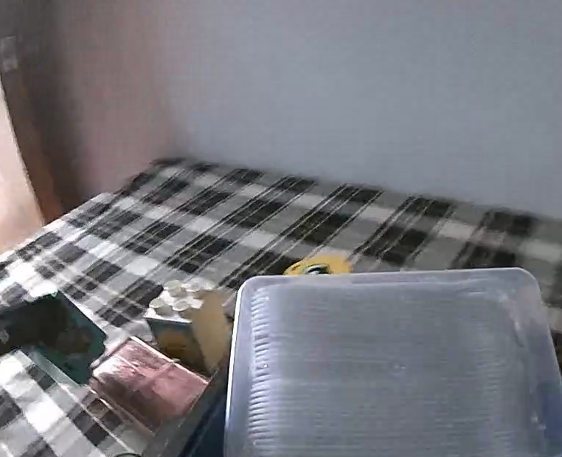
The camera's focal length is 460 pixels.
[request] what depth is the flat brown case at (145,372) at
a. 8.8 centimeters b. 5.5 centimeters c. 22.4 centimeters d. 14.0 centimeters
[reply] c
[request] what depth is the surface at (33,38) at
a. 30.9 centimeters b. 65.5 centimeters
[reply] b
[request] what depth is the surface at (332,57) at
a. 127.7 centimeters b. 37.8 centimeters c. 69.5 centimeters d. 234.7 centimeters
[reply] b
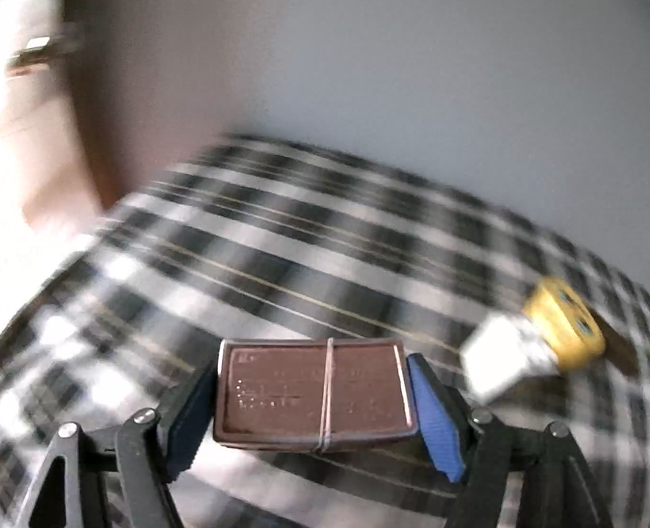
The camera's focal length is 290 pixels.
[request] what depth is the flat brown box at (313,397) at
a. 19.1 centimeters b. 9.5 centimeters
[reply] b
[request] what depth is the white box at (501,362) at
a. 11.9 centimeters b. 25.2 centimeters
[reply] a
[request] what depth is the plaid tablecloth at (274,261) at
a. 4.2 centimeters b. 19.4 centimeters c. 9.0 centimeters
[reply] b
